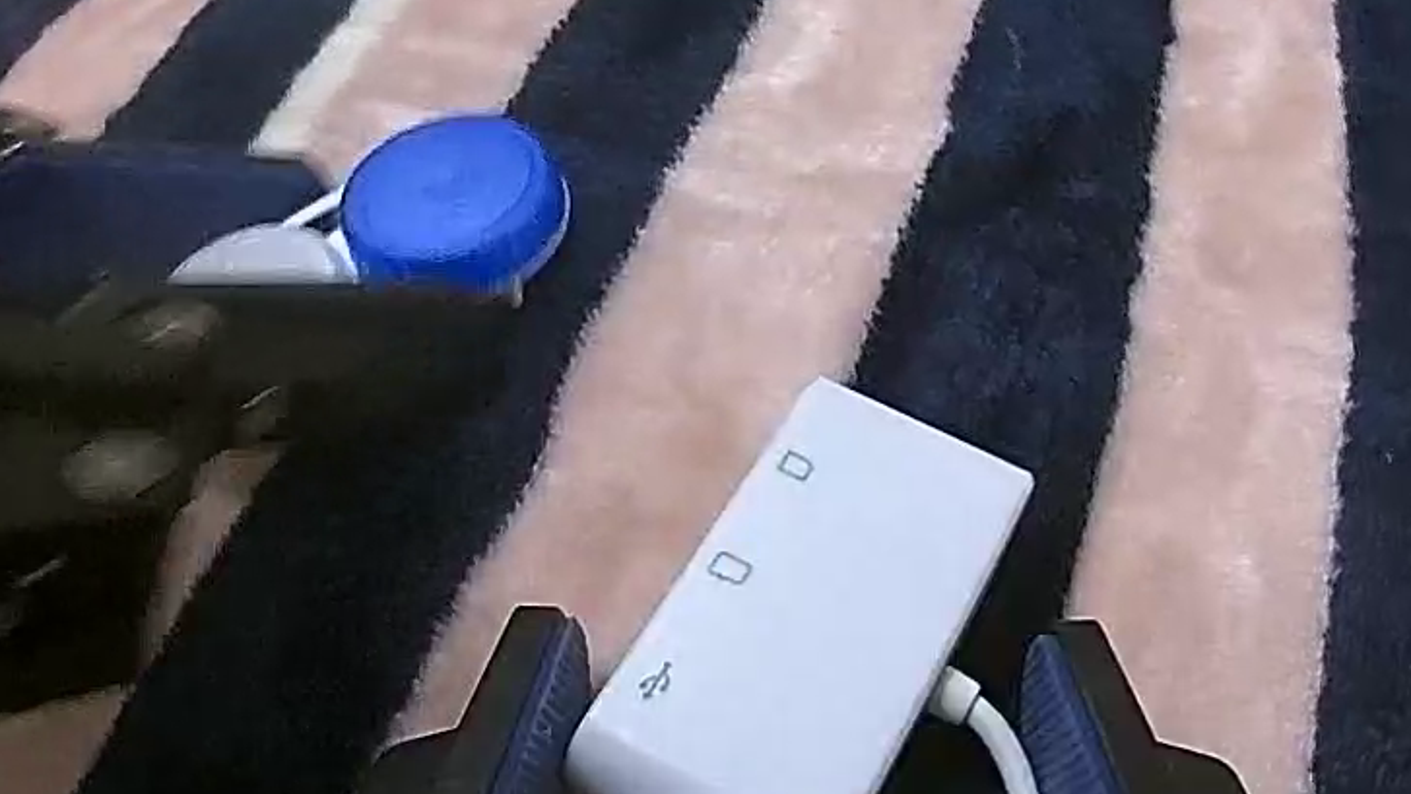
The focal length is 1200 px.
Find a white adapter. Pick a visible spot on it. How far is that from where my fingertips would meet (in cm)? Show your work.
Where the fingertips would meet: pixel (794, 673), depth ≈ 12.9 cm
White adapter: pixel (771, 688), depth ≈ 10.7 cm
Ahead = object depth − fingertip depth = 10.7 − 12.9 = -2.2 cm
Right of the fingertips ≈ -0.2 cm
Down from the fingertips ≈ -0.5 cm
Total distance = √(ahead² + right² + down²) = √((-2.2)² + (-0.2)² + (-0.5)²) = 2.3 cm
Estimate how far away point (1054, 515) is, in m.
0.136
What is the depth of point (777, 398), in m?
0.147
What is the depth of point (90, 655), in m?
0.073
